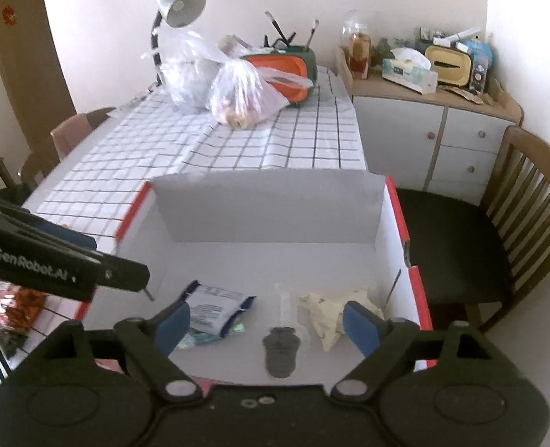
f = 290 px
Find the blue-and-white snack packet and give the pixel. (216, 309)
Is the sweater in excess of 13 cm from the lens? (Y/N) not visible
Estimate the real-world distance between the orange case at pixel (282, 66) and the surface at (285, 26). 43.3 cm
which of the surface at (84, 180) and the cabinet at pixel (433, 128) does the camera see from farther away the cabinet at pixel (433, 128)
